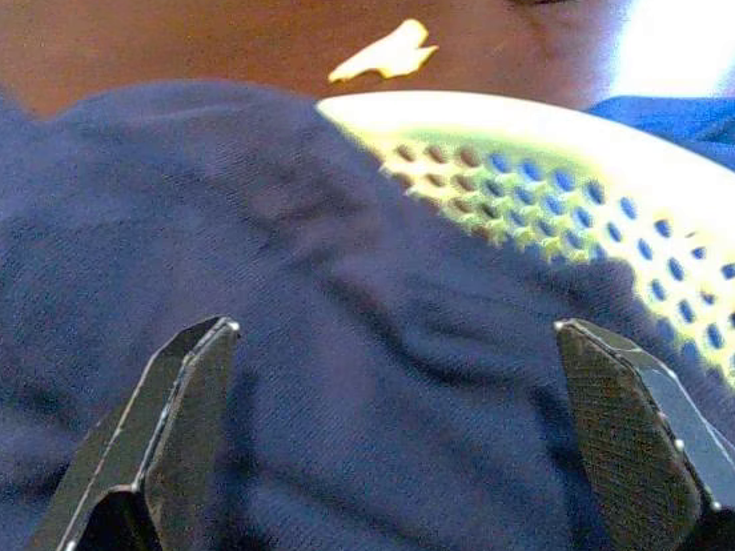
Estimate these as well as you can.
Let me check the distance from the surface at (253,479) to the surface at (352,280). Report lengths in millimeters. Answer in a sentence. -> The distance of the surface at (253,479) from the surface at (352,280) is about 54 millimetres.
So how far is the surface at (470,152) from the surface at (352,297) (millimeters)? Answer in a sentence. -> Measured in 3D, the distance from the surface at (470,152) to the surface at (352,297) is 75 millimetres.
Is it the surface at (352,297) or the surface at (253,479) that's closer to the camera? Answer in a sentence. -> Weighing the surface at (352,297) against the surface at (253,479) for camera distance, the nearer is the surface at (253,479).
